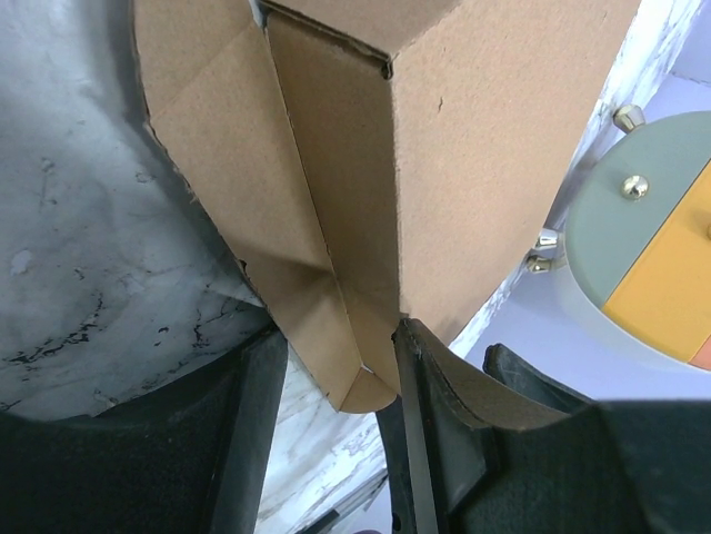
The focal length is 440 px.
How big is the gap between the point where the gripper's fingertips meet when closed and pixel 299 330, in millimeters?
14

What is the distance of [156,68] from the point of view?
0.07 metres

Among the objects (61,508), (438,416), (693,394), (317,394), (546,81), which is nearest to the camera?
(61,508)

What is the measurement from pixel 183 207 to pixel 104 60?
0.104 ft

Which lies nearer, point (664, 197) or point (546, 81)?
point (546, 81)

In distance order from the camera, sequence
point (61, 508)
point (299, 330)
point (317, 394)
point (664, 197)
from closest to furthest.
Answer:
point (61, 508)
point (299, 330)
point (317, 394)
point (664, 197)

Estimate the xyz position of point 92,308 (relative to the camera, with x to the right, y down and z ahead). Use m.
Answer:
(-0.053, 0.007, 0.086)

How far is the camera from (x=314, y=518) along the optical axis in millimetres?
437

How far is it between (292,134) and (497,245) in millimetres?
118

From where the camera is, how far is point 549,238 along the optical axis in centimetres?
43.8

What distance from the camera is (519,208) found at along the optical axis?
0.586 feet

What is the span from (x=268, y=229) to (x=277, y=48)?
4.2 cm

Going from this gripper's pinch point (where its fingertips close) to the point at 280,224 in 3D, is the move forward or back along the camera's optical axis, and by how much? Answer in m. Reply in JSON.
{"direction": "back", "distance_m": 0.040}

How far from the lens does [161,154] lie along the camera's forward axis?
0.08 metres

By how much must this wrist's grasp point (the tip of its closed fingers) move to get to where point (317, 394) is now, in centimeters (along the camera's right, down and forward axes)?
(-1.5, 4.4, 7.4)

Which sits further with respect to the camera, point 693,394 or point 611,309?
point 693,394

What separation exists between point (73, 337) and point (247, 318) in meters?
0.05

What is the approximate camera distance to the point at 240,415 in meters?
0.09

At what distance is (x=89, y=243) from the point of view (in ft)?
0.25

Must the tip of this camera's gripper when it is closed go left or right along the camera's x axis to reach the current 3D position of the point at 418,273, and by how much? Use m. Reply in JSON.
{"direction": "right", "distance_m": 0.024}

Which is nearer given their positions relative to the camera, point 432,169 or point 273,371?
point 432,169

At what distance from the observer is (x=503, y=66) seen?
9.3 cm

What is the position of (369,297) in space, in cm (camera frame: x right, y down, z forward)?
(0.3, 0.8, 14.5)

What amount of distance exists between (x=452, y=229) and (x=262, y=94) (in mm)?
69

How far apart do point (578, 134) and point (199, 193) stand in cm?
16.2

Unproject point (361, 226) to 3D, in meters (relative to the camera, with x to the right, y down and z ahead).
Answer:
(0.000, -0.012, 0.110)

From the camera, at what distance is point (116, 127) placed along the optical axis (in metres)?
0.07
